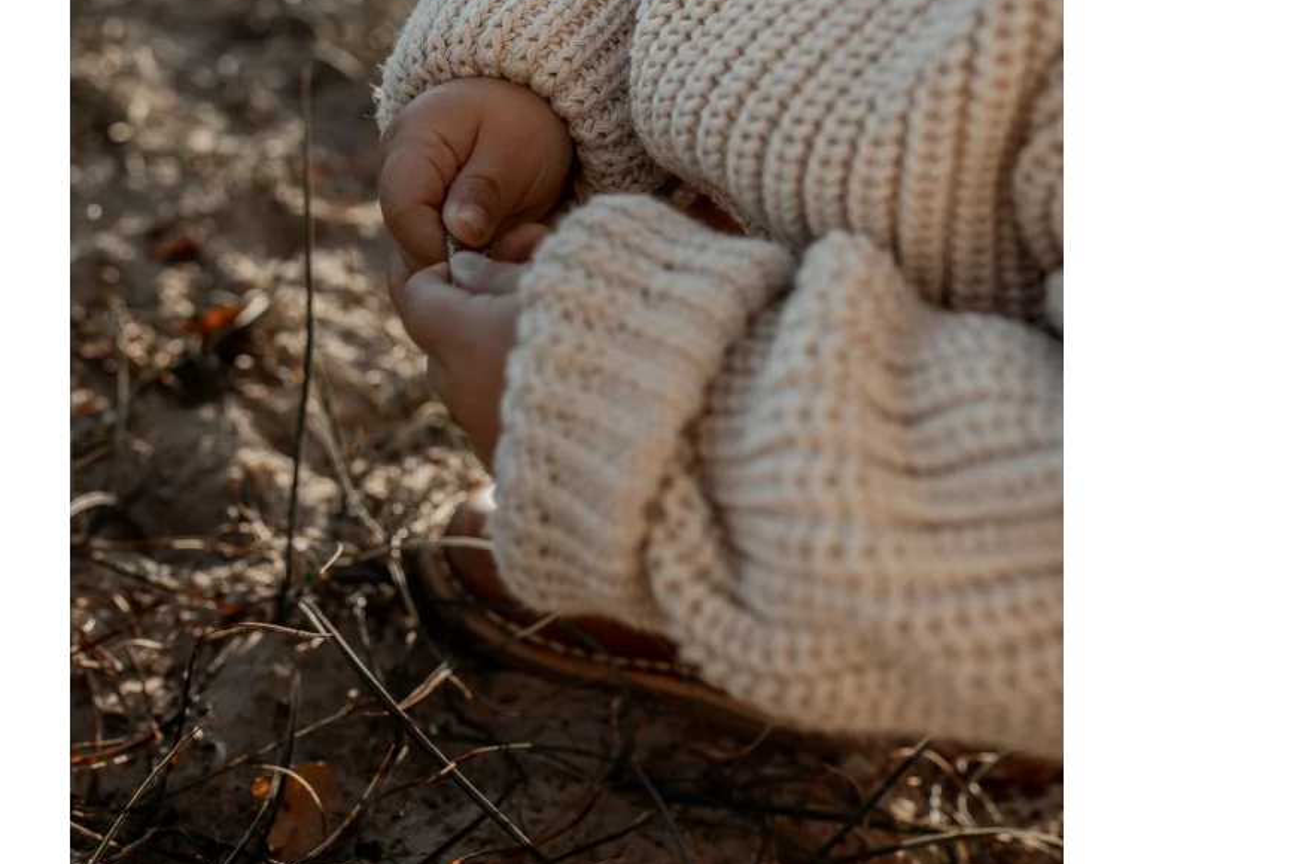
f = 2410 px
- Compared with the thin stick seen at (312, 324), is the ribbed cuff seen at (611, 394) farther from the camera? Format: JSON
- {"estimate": false}
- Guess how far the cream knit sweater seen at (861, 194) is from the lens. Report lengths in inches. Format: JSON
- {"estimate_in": 23.1}
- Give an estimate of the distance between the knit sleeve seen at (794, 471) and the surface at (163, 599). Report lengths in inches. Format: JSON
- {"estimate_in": 11.8}
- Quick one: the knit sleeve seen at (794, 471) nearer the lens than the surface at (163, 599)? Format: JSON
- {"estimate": true}
